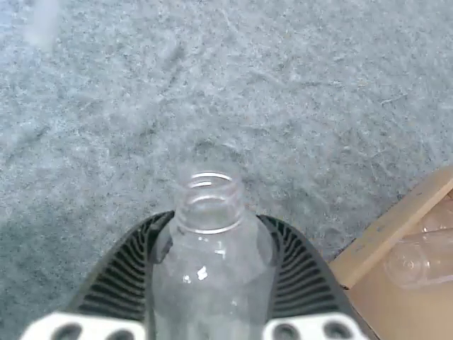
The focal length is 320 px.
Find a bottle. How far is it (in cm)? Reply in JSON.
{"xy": [419, 261], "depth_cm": 25.3}
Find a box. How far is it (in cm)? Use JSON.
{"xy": [397, 313], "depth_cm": 23.8}
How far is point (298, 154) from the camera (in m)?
0.260
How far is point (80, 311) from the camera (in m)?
0.079
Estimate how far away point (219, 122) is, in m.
0.258
